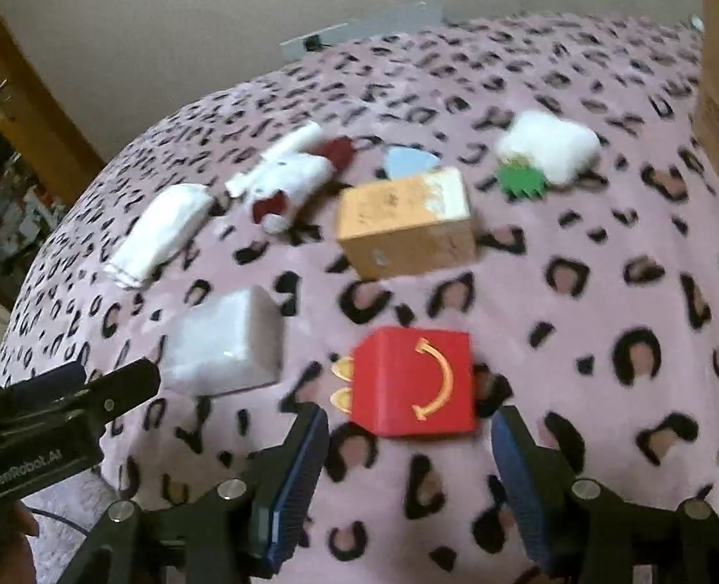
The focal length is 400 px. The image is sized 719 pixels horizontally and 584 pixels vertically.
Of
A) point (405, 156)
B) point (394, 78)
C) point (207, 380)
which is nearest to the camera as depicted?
point (207, 380)

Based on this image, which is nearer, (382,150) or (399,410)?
(399,410)

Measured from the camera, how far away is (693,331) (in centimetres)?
16.2

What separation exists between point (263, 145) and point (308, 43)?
0.97 meters

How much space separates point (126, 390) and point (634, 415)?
246mm

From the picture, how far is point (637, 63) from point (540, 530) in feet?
1.61

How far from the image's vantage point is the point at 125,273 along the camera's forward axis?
342 mm

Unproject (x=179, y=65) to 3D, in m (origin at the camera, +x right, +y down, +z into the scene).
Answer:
(-0.715, -0.864, 1.222)

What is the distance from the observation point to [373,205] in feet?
0.79

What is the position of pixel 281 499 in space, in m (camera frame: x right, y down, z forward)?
(-0.017, 0.042, 0.072)

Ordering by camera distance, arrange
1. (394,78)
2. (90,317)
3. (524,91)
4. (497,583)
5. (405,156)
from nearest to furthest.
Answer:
1. (497,583)
2. (405,156)
3. (524,91)
4. (90,317)
5. (394,78)

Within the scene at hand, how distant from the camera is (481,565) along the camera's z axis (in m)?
0.15

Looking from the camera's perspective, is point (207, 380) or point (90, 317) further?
point (90, 317)

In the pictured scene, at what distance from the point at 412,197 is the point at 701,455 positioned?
224mm

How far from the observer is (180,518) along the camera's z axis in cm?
6.8

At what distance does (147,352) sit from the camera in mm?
305

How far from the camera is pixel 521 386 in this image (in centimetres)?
19.1

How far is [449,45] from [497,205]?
0.34m

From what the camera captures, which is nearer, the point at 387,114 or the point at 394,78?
the point at 387,114

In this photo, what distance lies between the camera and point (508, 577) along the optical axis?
144mm

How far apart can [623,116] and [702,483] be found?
30.2 centimetres

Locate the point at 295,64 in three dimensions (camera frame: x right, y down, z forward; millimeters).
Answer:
(-120, -389, 594)

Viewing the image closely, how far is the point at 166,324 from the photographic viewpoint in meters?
0.31
